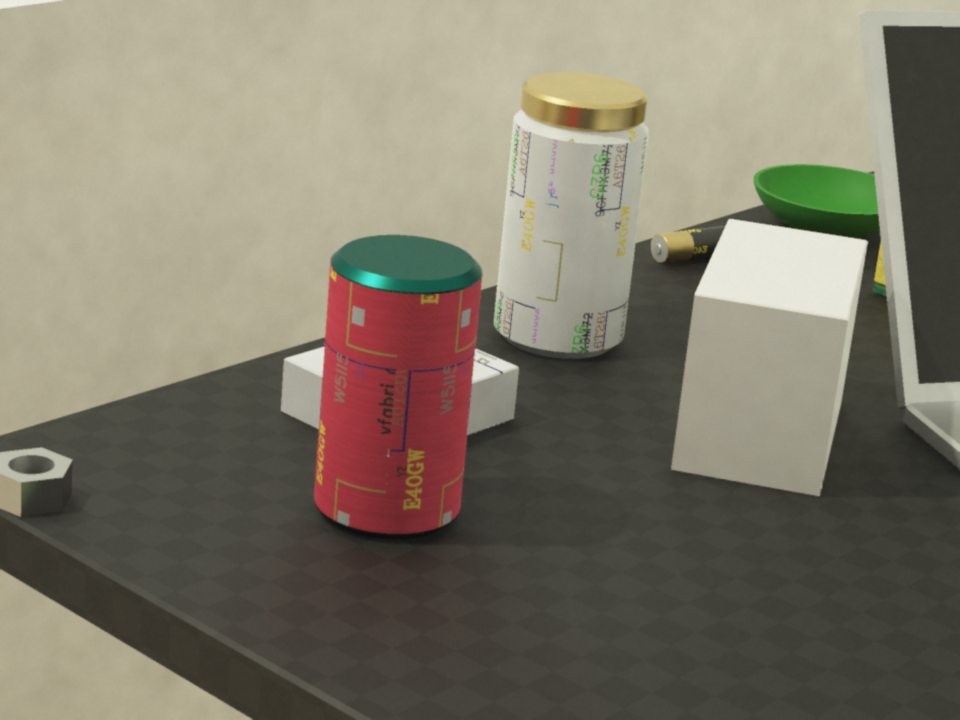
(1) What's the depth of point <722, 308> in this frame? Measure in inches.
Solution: 40.3
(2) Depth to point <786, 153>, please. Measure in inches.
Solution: 79.9
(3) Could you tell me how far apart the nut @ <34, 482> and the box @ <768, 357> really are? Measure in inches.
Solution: 13.5
